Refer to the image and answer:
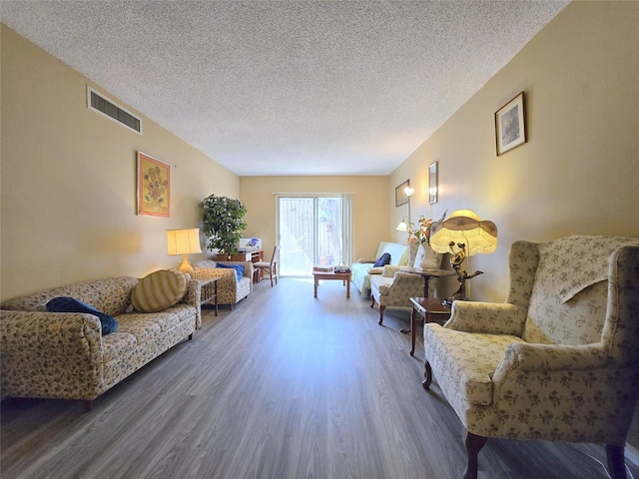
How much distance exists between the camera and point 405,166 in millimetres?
5469

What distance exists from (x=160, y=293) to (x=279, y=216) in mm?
4434

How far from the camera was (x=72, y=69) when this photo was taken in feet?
7.96

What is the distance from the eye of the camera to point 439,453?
4.76ft

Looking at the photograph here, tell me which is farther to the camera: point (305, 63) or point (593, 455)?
point (305, 63)

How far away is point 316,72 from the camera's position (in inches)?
96.7

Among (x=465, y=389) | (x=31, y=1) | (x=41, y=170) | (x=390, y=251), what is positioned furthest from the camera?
(x=390, y=251)

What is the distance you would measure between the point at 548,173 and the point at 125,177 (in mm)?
4021

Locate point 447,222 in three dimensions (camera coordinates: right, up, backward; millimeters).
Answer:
(1188, 162, -2525)

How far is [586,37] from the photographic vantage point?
5.35 feet

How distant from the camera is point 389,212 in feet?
22.5

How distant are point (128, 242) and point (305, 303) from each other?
2.61 m

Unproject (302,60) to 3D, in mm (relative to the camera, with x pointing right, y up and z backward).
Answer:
(-147, 1504, -2289)

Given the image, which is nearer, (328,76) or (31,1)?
(31,1)

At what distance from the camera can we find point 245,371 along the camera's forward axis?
230 centimetres

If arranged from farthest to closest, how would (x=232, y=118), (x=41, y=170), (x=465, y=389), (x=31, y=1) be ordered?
(x=232, y=118) → (x=41, y=170) → (x=31, y=1) → (x=465, y=389)

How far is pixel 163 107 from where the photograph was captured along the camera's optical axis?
3184mm

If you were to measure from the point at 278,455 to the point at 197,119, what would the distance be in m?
3.67

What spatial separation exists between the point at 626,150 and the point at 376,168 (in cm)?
488

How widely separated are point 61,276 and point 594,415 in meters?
3.64

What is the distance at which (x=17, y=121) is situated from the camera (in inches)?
78.8

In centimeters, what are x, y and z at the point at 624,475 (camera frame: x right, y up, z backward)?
(138, -107, -124)

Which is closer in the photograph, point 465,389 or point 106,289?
point 465,389
